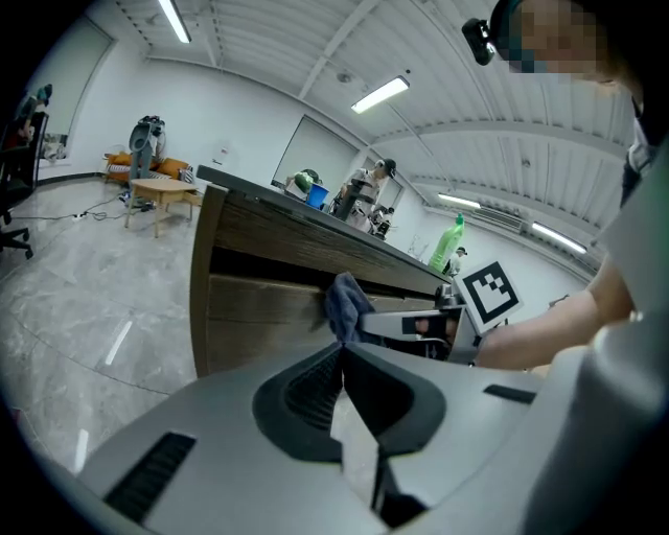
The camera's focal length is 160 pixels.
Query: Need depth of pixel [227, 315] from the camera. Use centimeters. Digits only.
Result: 16.0
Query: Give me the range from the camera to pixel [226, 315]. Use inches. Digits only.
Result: 6.2
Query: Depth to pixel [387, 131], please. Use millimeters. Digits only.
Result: 2628
